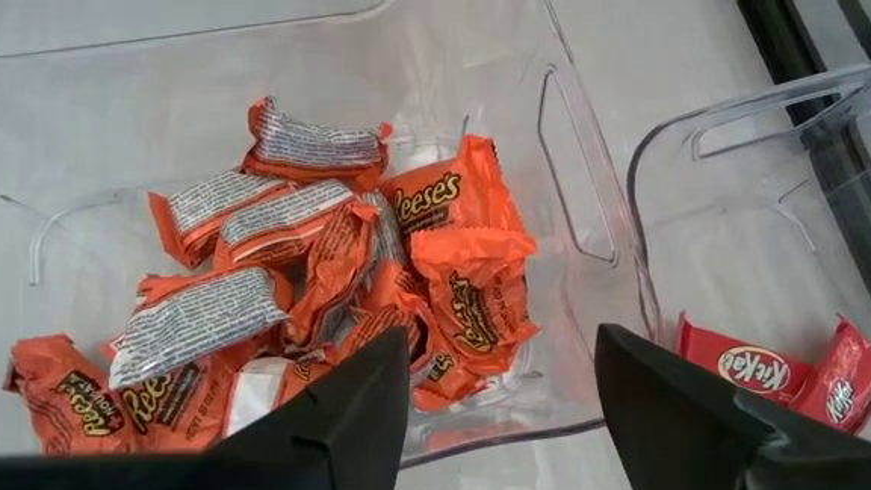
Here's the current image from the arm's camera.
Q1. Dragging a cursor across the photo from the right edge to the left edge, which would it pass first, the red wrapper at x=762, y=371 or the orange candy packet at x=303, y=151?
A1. The red wrapper

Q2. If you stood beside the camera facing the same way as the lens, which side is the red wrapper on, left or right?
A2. Right

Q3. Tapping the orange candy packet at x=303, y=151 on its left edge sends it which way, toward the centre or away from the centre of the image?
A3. Toward the centre

